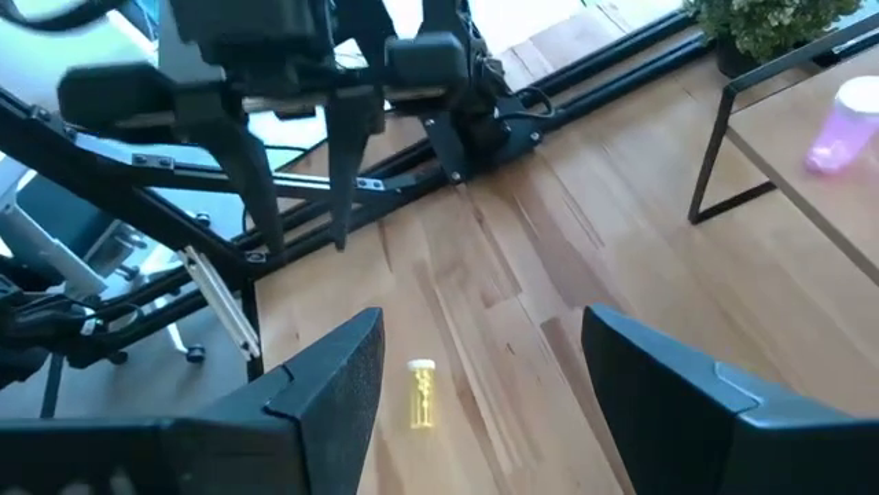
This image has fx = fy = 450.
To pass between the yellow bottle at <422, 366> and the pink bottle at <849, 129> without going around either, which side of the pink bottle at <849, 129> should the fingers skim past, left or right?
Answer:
left
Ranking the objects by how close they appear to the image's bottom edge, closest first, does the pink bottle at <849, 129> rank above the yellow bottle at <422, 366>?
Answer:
no
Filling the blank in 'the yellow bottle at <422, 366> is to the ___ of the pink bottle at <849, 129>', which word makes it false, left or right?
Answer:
right
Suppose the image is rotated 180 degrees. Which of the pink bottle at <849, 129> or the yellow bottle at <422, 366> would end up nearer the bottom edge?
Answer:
the pink bottle
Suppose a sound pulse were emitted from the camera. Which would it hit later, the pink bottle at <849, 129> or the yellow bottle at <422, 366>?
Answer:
the yellow bottle
